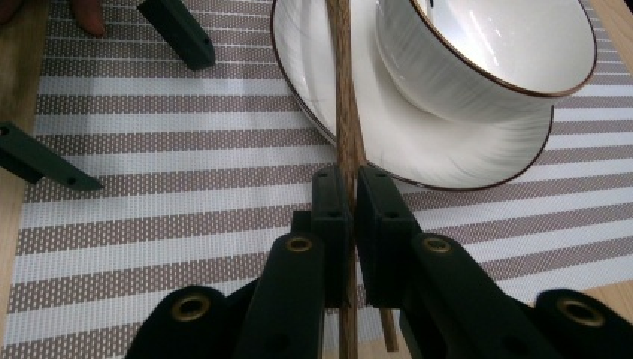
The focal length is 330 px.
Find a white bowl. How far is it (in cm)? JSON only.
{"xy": [487, 59], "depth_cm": 19.8}
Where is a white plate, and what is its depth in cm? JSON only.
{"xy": [441, 153], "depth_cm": 19.7}
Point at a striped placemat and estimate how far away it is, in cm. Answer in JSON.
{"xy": [199, 144], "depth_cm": 17.1}
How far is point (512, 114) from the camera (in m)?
0.154
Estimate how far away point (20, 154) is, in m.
0.116
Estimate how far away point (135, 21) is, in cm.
18.8
